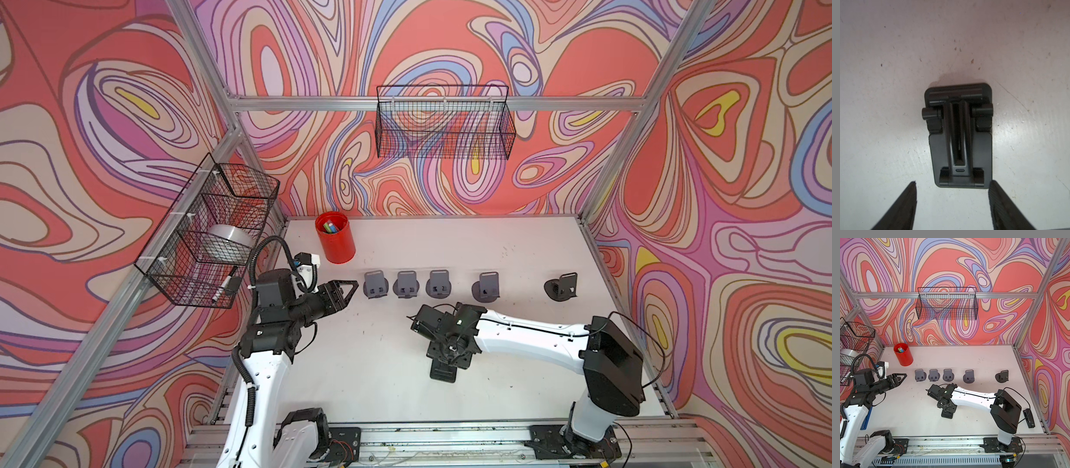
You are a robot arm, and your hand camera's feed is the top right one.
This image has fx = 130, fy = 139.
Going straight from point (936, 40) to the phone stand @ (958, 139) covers 3.8 inches.
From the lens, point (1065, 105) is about 5.2 inches away.
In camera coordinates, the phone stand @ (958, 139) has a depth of 5.1 inches.
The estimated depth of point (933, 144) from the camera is 5.7 inches.
